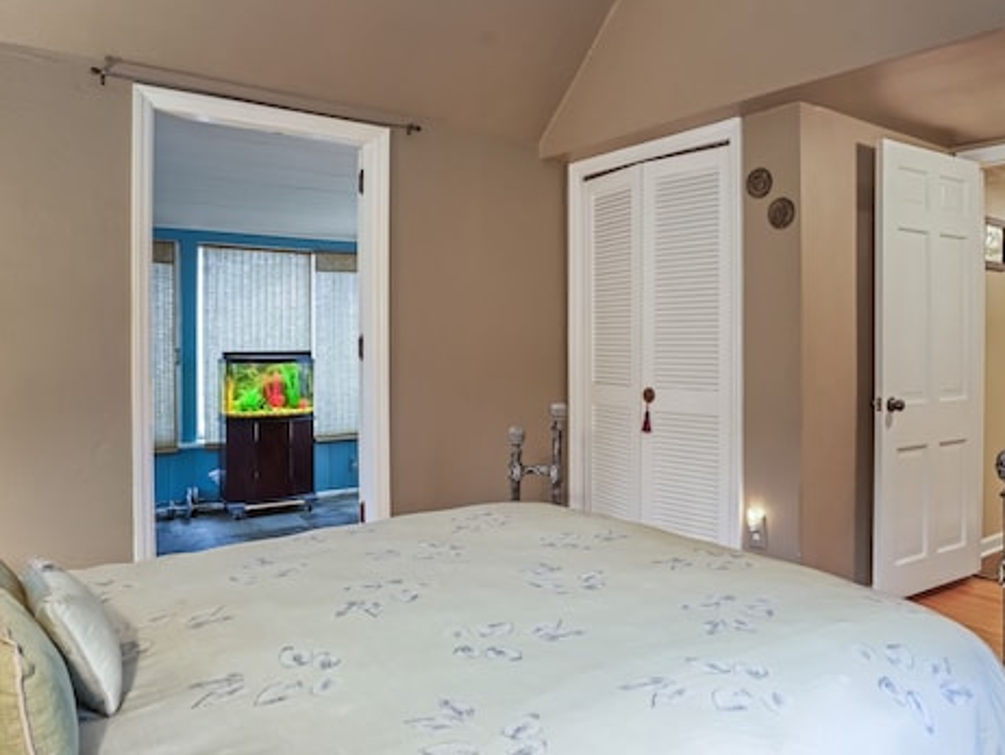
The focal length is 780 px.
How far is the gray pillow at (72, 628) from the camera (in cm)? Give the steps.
Edges: (34, 559), (115, 713)
Actual span: about 25.7 cm
Span in the image = sqrt((115 - 34)^2 + (713 - 559)^2) = 174 px
Depth = focal length * actual span / span in the image = 780 * 25.7 / 174 = 115.2 cm
